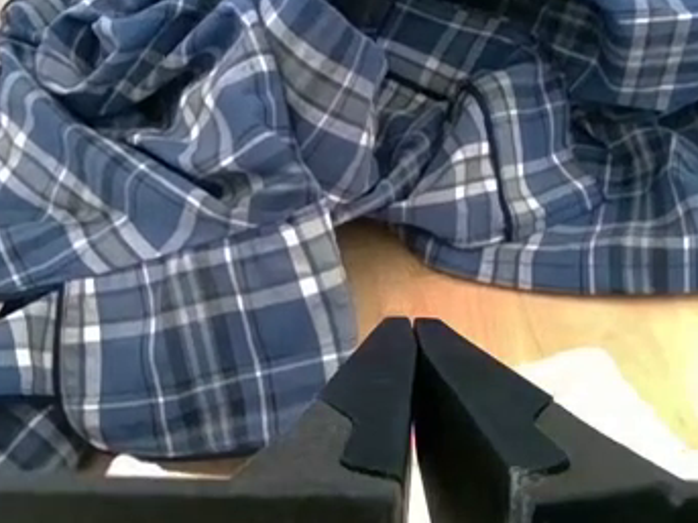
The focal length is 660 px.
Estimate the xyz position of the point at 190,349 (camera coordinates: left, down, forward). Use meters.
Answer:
(0.057, 0.031, 0.235)

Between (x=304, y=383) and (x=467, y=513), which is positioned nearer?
(x=467, y=513)

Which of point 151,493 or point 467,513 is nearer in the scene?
point 151,493

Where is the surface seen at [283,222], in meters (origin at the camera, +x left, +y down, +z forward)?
(0.023, -0.014, 0.234)

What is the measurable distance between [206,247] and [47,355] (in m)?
0.07

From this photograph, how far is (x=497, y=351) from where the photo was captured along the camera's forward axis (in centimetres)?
29.1

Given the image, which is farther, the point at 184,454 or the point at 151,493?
the point at 184,454

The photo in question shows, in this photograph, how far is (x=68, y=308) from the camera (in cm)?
23.8

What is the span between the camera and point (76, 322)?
9.35 inches

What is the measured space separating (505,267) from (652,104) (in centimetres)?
10.0

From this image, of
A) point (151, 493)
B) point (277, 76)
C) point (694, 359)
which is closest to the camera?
point (151, 493)

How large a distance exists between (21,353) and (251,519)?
222 millimetres

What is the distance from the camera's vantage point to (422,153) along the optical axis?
300 mm

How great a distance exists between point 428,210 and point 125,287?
13.9 cm

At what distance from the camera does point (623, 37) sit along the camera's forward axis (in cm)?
27.4

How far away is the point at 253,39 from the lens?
0.22 m

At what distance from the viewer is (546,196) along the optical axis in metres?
0.31

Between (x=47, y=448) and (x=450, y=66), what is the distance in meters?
0.23

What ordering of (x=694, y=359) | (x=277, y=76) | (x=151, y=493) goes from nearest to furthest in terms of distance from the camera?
1. (x=151, y=493)
2. (x=277, y=76)
3. (x=694, y=359)

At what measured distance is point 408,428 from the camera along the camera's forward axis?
72 millimetres

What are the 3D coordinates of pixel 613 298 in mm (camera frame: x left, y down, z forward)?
(-120, 16, 302)

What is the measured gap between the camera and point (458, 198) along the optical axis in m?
0.30
